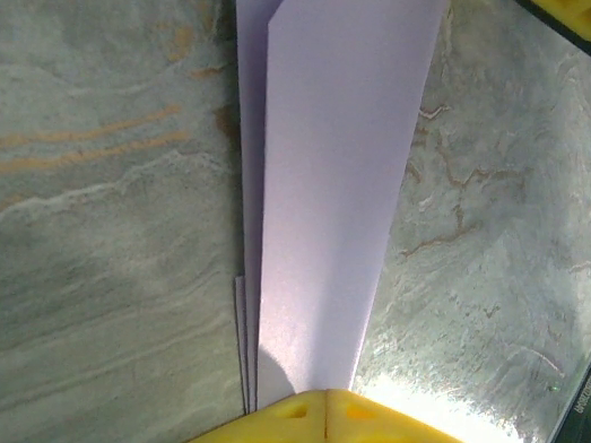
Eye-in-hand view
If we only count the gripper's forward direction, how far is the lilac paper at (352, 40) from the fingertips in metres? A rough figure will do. 0.02
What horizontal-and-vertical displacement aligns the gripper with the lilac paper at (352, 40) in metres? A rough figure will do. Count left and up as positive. (-0.01, 0.07)
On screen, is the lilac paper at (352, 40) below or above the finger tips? above
